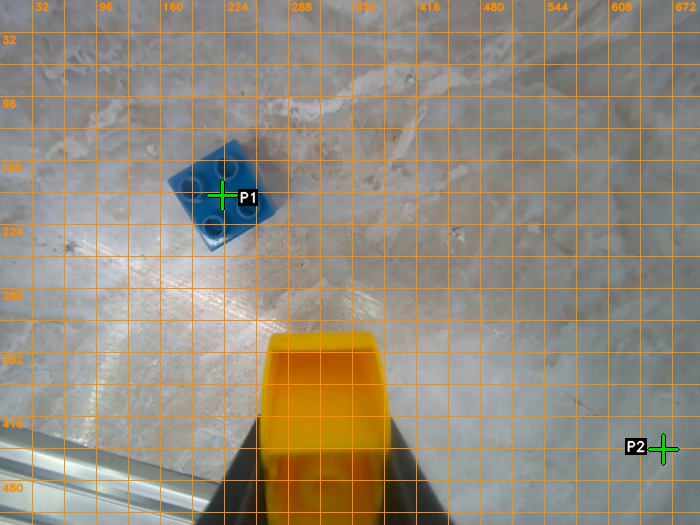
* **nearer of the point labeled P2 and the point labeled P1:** the point labeled P1
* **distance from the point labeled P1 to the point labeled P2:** 0.33 m
